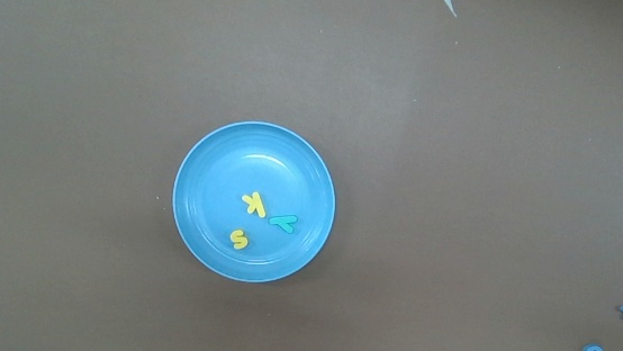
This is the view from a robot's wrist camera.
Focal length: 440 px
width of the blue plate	197 mm.
